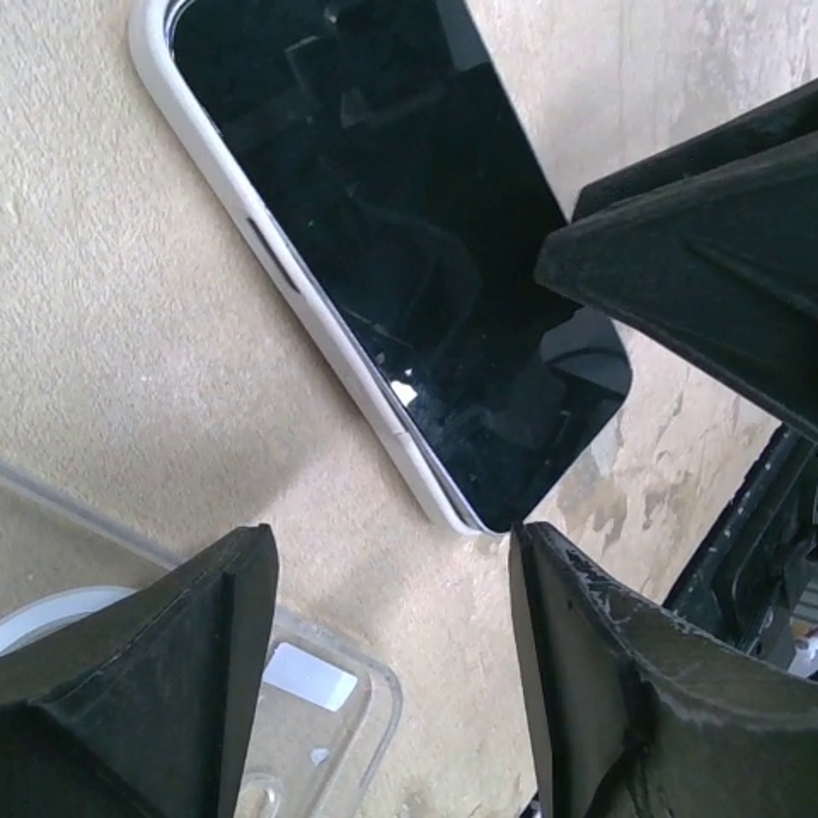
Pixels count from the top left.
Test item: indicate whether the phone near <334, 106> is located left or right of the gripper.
left
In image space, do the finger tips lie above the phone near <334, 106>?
No
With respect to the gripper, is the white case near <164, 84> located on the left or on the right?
left
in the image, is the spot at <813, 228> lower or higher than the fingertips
Higher
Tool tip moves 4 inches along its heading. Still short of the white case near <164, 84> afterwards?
No
